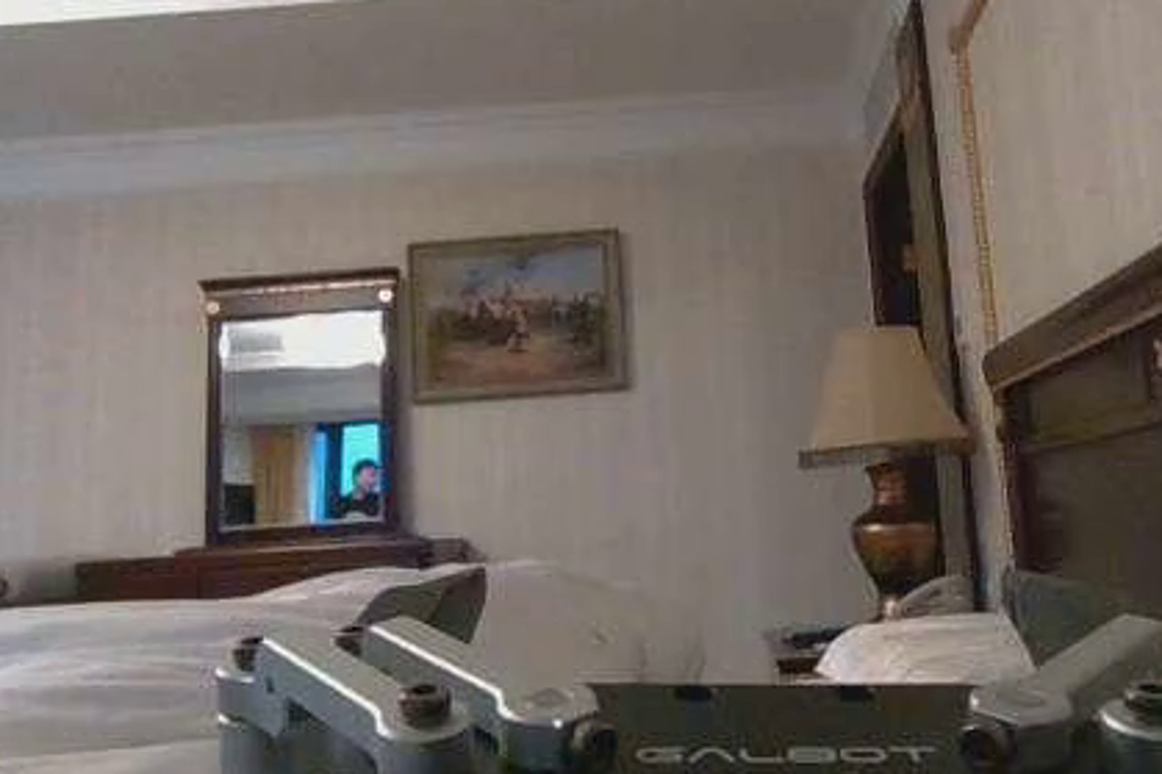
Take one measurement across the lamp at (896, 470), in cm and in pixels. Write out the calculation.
Actual size ≈ 54.5 cm
Edge pixels: (832, 349), (939, 551)
Apparent size = sqrt((939 - 832)^2 + (551 - 349)^2) = 229 px
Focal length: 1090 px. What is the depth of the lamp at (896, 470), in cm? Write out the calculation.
Distance from the camera = focal length * actual size / apparent size = 1090 * 54.5 / 229 = 259.4 cm
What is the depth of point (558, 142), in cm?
409.9
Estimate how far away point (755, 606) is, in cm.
379.7
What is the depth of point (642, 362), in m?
3.956
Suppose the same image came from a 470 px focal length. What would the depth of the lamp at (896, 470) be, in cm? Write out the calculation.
Distance from the camera = focal length * actual size / apparent size = 470 * 54.5 / 229 = 111.9 cm
